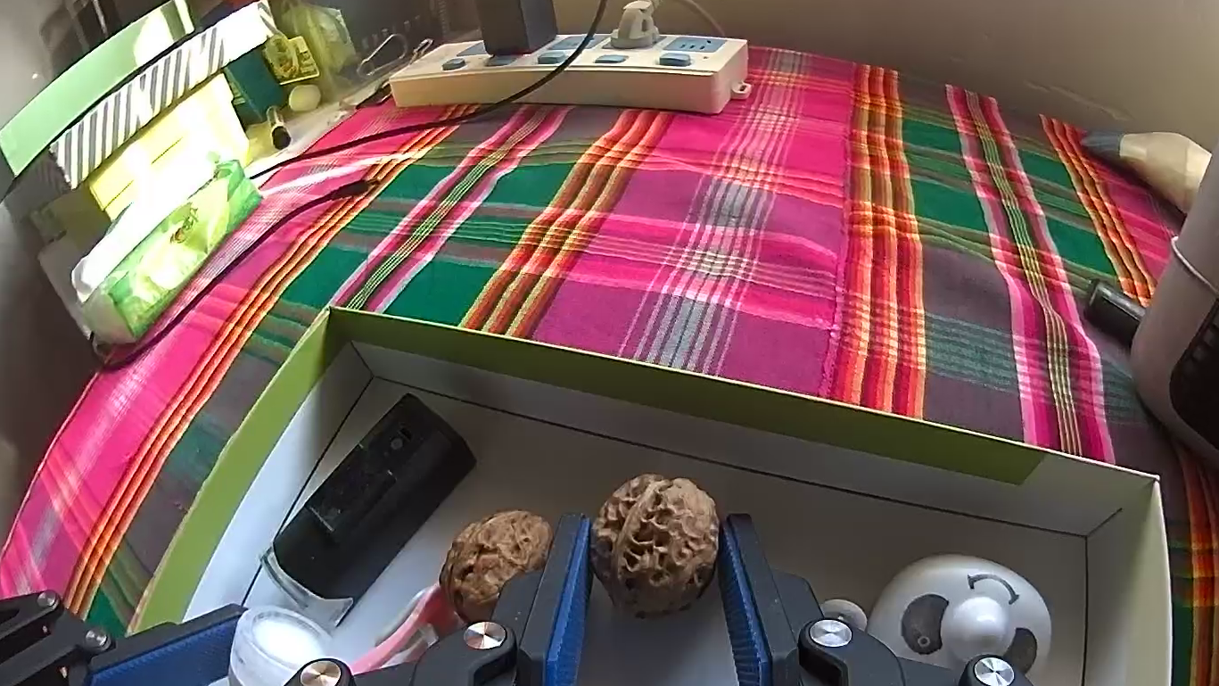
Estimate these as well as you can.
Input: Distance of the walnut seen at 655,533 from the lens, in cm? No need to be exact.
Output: 11 cm
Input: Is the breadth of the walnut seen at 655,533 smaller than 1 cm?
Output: Nope
